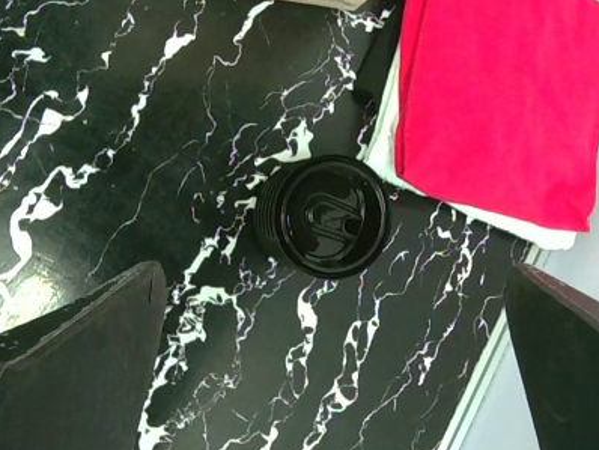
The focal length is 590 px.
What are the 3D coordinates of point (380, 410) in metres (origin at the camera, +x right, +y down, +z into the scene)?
(0.071, 0.162, 0.521)

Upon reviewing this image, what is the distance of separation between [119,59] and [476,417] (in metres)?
0.446

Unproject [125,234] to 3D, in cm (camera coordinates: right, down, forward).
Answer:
(-12.8, 0.6, 44.6)

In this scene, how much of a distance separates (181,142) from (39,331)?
37.1cm

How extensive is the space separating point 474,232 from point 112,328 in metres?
0.485

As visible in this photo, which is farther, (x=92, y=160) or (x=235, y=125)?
(x=235, y=125)

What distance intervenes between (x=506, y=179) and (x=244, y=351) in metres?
0.264

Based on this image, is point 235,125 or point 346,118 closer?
point 235,125

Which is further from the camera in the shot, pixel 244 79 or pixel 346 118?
pixel 346 118

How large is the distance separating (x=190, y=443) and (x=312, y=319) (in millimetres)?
133

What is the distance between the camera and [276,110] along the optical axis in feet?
1.598

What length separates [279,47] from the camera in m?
0.488

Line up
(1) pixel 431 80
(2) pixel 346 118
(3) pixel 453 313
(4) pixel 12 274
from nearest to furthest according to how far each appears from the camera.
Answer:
(4) pixel 12 274
(1) pixel 431 80
(2) pixel 346 118
(3) pixel 453 313

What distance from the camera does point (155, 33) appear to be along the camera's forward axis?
17.84 inches

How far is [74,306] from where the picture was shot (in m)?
0.115

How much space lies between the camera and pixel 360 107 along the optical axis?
0.514 metres

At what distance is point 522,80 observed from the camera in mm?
506

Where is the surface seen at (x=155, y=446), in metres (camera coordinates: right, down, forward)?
(-0.107, 0.165, 0.454)

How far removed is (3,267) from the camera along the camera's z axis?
1.375 ft

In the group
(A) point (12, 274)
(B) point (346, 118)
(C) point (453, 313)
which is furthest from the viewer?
(C) point (453, 313)

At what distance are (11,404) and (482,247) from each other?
1.715 ft

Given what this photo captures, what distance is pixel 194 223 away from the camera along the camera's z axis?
0.464 meters

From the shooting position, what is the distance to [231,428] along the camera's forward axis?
0.474m
